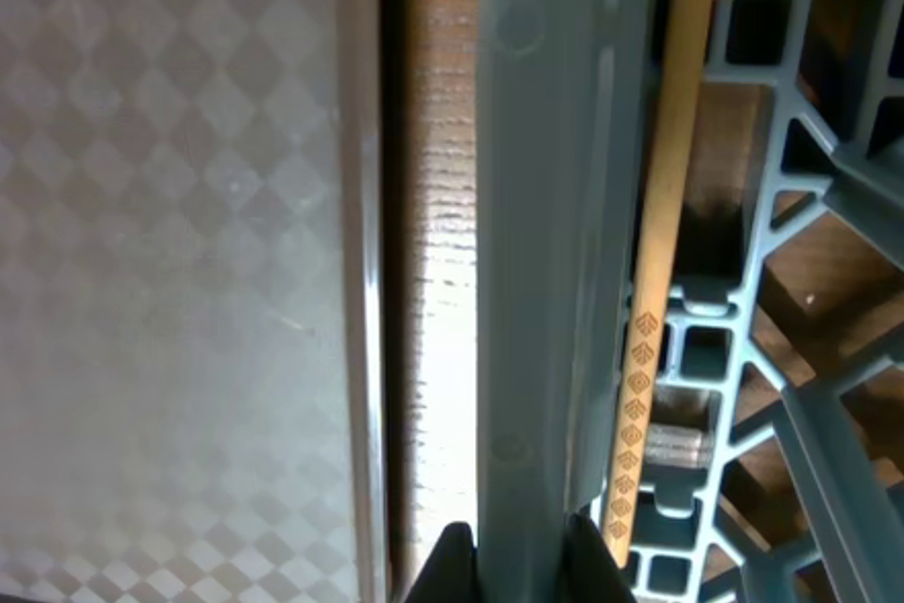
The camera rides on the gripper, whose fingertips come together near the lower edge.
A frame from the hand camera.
offset from gripper axis to the large grey plastic dishwasher rack at (x=521, y=275) (metres) ... right: 0.002 and up: 0.051
